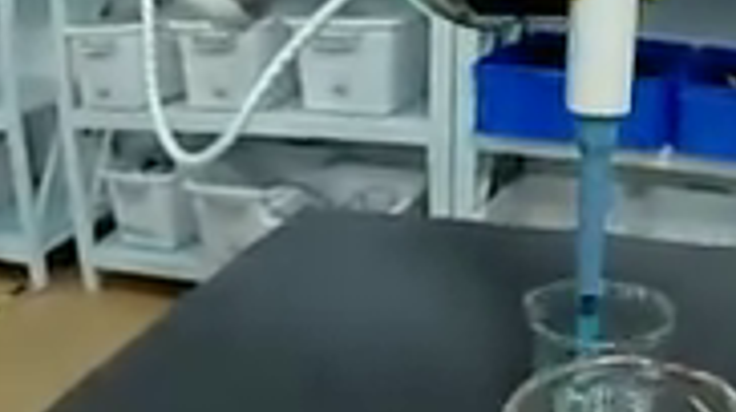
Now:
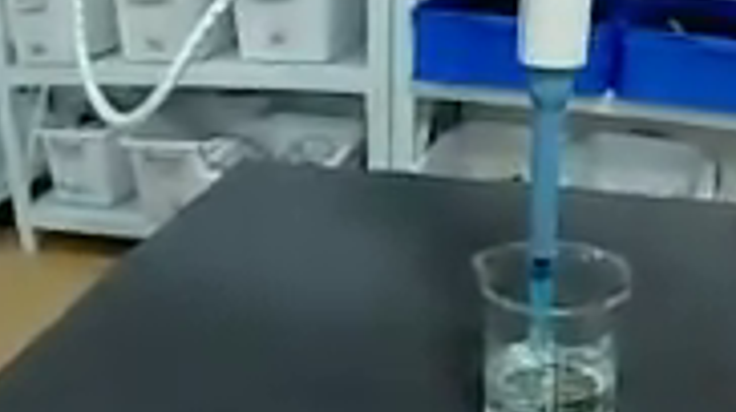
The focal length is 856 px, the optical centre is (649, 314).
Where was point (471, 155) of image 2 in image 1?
[530, 206]
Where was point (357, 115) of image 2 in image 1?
[419, 166]
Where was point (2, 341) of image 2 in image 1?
[62, 376]
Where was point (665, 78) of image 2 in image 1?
[722, 133]
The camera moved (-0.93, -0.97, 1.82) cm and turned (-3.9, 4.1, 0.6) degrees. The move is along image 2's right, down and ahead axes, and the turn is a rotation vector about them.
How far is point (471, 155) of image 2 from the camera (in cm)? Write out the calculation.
Same point in image 1: (530, 206)
Lens distortion: small
With the camera's turn undone = (530, 206) rotated by (3.9, -4.1, -0.6) degrees = (464, 146)
Shift in y = 146 - 155 = -9 px, too small to triangulate
Depth by eye ~ 194.9 cm
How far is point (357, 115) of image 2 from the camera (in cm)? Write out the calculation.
Same point in image 1: (419, 166)
Lens distortion: too large to triangulate
Depth by eye ~ 201.5 cm
